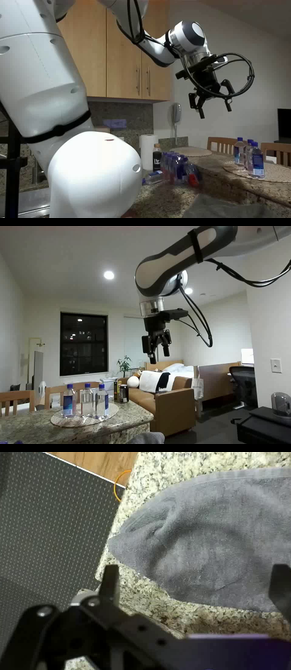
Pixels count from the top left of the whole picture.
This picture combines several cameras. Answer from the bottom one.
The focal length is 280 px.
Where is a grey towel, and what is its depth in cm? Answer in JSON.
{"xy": [226, 532], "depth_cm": 56.7}
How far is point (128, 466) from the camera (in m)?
1.435
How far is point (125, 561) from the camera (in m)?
0.589
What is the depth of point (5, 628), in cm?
207.2
